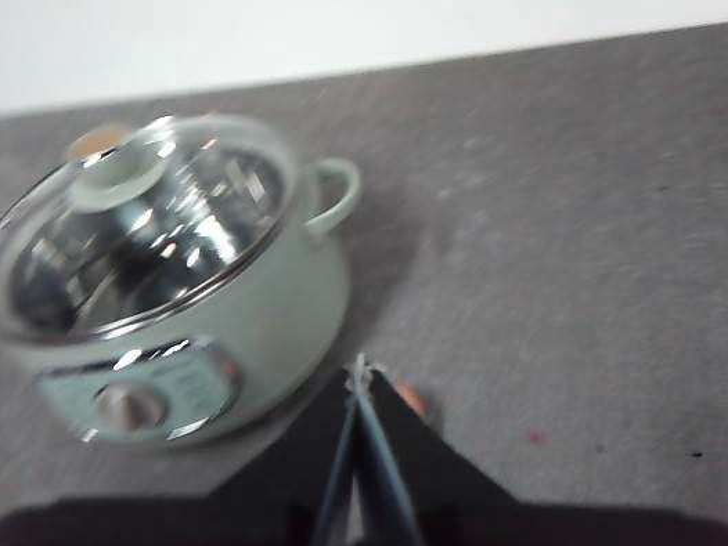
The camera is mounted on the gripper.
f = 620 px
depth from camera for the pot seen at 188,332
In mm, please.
358 millimeters.
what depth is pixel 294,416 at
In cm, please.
44.4 centimeters.
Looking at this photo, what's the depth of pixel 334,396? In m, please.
0.113 meters.
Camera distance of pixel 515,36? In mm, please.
730 millimeters.
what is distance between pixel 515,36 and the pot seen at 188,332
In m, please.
0.559 meters.
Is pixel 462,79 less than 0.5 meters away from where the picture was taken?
No.
